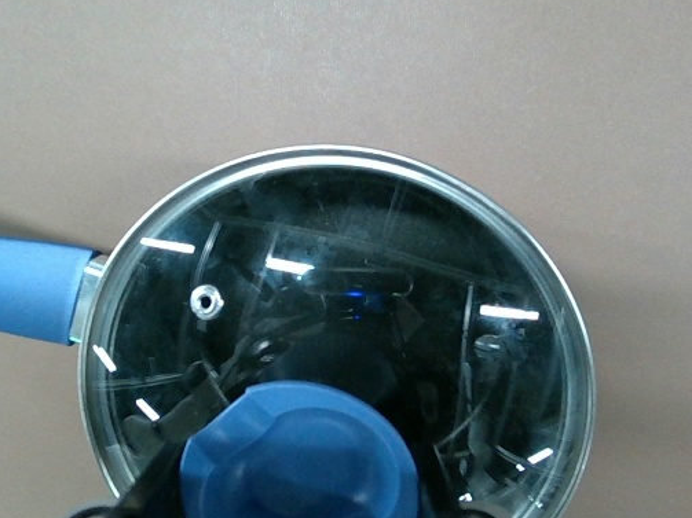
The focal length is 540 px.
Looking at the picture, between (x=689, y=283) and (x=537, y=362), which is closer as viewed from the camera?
(x=537, y=362)

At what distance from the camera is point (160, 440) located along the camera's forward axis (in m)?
0.191

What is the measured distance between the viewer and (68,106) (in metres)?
0.252

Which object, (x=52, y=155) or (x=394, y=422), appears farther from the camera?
(x=52, y=155)

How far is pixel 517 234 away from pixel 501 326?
0.105 feet

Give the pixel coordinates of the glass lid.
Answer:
[357,272]

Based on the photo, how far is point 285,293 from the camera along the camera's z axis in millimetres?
174

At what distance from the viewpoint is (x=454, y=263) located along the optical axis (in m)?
0.173

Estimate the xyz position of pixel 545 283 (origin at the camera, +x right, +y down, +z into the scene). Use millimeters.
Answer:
(62, 8, 168)

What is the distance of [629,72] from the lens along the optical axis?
229 millimetres

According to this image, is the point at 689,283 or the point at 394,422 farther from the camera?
the point at 689,283

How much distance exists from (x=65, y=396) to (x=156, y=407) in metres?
0.128

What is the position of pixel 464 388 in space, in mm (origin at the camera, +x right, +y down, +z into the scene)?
(41, 44, 183)

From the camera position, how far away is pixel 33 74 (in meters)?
0.251

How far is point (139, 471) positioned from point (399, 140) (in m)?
0.173

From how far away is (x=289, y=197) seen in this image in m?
0.162

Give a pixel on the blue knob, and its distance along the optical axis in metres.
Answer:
[301, 487], 0.135 metres

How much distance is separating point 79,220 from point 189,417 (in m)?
0.134

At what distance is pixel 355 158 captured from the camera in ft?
0.516
